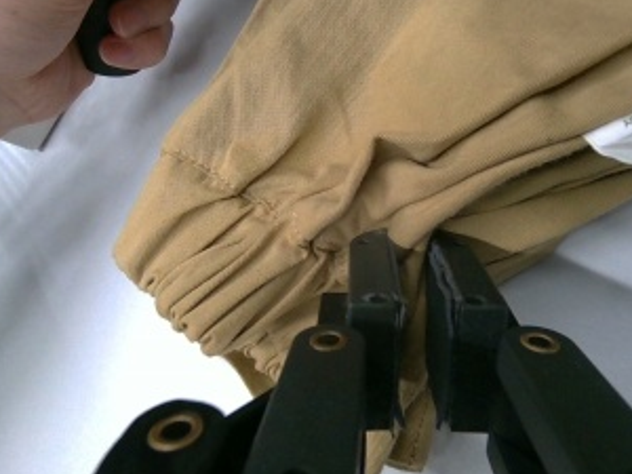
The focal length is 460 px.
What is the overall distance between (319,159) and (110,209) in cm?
15.1

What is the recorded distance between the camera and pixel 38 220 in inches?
10.38

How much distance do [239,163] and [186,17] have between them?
0.540 feet

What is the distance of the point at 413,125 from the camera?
9.1 cm

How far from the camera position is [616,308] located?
3.62 inches

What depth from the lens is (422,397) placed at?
8.6 cm

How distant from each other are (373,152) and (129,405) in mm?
139

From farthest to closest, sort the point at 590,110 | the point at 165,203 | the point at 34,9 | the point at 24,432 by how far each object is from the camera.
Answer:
the point at 24,432, the point at 34,9, the point at 165,203, the point at 590,110

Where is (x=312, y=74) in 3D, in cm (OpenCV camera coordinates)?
(-0.1, -4.0, 11.4)

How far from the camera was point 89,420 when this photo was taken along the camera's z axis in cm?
18.6

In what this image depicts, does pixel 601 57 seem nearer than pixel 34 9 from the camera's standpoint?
Yes

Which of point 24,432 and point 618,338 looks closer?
point 618,338

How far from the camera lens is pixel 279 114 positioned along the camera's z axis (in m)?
0.114

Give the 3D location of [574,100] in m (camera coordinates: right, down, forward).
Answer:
(0.044, -0.023, 0.073)

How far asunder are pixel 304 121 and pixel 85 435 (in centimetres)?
15.3

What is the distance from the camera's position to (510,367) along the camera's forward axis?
0.198ft

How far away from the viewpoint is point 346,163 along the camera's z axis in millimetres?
100

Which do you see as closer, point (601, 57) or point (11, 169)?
point (601, 57)

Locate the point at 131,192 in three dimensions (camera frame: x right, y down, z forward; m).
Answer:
(-0.084, -0.020, 0.218)

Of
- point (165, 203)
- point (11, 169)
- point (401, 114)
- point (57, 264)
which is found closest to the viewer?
point (401, 114)

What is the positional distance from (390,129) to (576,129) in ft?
0.119

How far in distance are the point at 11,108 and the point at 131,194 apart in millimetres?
55

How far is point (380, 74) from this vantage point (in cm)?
10.6
